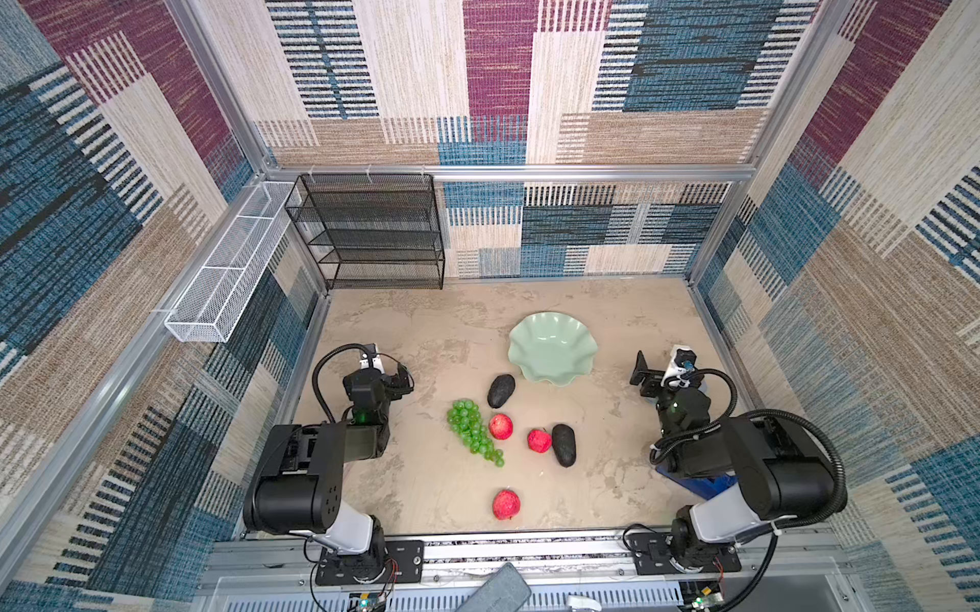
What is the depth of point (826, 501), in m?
0.450
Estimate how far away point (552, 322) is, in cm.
106.5
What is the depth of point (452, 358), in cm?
105.0
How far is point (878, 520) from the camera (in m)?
0.697
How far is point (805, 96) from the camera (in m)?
0.821
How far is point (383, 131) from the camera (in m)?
0.895
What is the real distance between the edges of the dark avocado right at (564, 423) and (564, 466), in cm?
9.0
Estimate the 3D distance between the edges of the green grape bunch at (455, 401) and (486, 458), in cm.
14.7
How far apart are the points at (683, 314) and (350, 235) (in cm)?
100.4
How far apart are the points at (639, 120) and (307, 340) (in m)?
1.068
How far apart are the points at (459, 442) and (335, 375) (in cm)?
39.3
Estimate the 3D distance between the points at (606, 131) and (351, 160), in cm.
61.8
